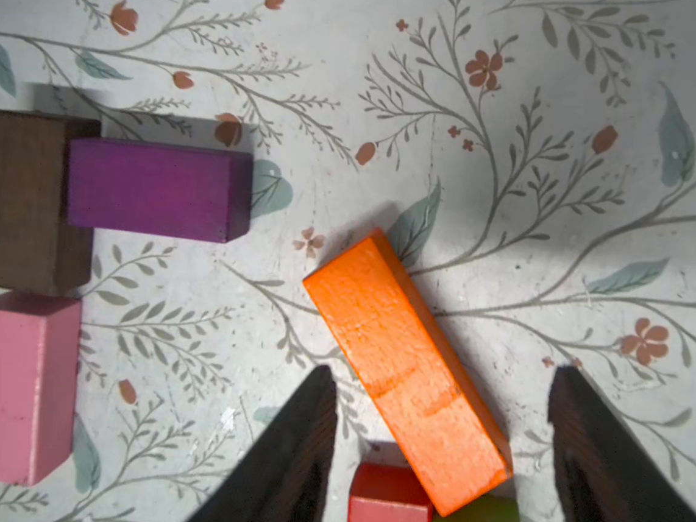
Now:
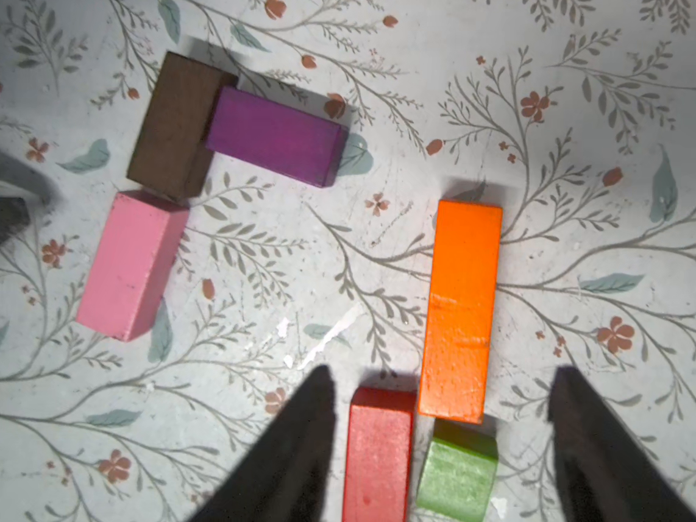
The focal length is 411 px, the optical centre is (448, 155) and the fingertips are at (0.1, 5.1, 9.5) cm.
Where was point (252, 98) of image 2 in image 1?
[114, 146]
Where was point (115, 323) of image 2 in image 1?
[13, 465]
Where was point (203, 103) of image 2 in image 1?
[52, 167]
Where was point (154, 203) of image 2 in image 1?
[24, 308]
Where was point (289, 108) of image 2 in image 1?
[166, 147]
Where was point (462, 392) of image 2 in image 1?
[465, 461]
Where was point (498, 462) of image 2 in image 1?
out of view
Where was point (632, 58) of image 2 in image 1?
out of view
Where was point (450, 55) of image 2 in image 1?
[361, 28]
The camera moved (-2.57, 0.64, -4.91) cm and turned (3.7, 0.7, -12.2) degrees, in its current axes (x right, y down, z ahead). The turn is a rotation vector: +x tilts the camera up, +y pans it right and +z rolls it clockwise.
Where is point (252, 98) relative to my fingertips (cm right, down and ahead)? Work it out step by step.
Same point in image 1: (114, 146)
Lens distortion: small
Without the rotation = (114, 146) rotated by (-3.7, -0.7, 12.2) degrees = (114, 101)
Shift in x = 114 − 252 = -138 px
Pixels from centre = 114 − 448 = -334 px
Depth = (focal length × move right − pixels from centre × move ahead) / shift = (411 × (-2.57) − (-334) × (-4.91)) / (-138) = (-1056.27 − 1639.94) / (-138) = -2696.21 / (-138) = 19.5 cm
Right of the camera ≈ -9.3 cm
Down from the camera ≈ -2.5 cm
Offset = (right, down, depth) − fingertips = (-9.3, -2.5, 19.5) − (0.1, 5.1, 9.5) = (-9.4, -7.6, 10.0) cm
If I closed now, would that point be between the fingertips? no
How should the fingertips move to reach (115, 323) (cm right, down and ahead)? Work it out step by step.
Same point in image 1: (13, 465)
Lens distortion: small
Without the rotation = (13, 465) rotated by (-3.7, -0.7, 12.2) degrees = (-80, 405)
Shift in x = -80 − 115 = -195 px
Pixels from centre = -80 − 448 = -528 px
Depth = (focal length × move right − pixels from centre × move ahead) / shift = (411 × (-2.57) − (-528) × (-4.91)) / (-195) = (-1056.27 − 2592.48) / (-195) = -3648.75 / (-195) = 18.7 cm
Right of the camera ≈ -15.2 cm
Down from the camera ≈ 7.2 cm
Offset = (right, down, depth) − fingertips = (-15.2, 7.2, 18.7) − (0.1, 5.1, 9.5) = (-15.3, 2.1, 9.2) cm
If I closed now, would that point be between the fingertips? no
